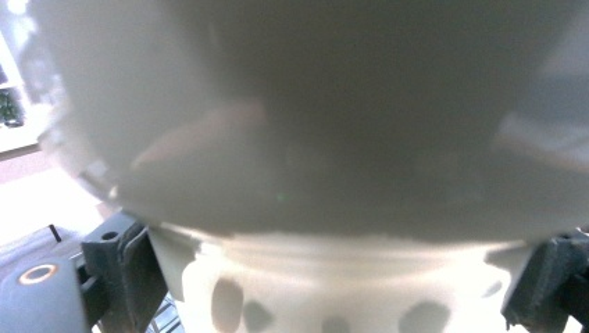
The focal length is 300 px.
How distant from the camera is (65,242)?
182.1cm

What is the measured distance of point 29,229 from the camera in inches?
49.86

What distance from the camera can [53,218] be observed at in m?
1.330

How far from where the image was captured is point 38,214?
128.4cm

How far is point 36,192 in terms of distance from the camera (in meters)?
1.270

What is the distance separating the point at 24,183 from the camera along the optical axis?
1.236m

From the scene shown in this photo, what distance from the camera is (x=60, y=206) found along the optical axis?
4.420 ft

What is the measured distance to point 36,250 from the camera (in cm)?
176.4

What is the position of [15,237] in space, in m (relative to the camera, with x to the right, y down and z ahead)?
(-1.146, 0.293, 1.232)

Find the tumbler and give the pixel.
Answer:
(311,139)

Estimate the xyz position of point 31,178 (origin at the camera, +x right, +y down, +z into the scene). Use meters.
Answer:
(-1.101, 0.048, 1.250)
